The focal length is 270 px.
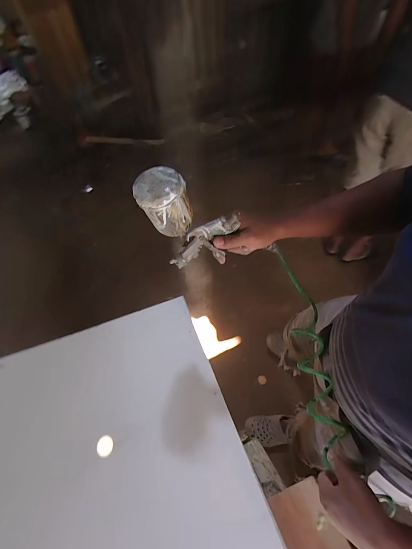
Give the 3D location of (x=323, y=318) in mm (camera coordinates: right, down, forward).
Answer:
(289, 111, 665)

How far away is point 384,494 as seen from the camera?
470 mm

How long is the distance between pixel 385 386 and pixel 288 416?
1029 millimetres

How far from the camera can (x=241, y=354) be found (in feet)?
4.659

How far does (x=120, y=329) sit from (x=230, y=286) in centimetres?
94.6

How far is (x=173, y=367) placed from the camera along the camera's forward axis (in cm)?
62.8

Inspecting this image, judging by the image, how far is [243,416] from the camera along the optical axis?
1.207m

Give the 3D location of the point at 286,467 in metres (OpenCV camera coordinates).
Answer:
(0.340, 0.819, 1.105)

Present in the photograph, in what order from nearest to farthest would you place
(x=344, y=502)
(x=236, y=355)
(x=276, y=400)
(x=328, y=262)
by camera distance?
(x=344, y=502) < (x=276, y=400) < (x=236, y=355) < (x=328, y=262)

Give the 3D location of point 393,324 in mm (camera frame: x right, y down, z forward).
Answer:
(221, 59, 320)

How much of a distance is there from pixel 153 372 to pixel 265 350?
3.068ft

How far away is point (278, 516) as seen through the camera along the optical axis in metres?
0.533

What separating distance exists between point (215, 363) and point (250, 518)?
0.912 meters

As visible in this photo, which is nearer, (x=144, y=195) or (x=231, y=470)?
(x=144, y=195)

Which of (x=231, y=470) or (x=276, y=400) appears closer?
(x=231, y=470)

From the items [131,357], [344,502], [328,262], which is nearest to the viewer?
[344,502]

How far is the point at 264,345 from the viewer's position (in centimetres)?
144.9

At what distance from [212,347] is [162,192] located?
3.806ft

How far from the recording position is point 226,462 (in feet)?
1.747

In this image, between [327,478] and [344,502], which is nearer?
[344,502]

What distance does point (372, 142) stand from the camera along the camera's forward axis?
121.5 centimetres

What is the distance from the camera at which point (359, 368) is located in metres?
0.354

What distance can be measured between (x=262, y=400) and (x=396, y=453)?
0.975 m
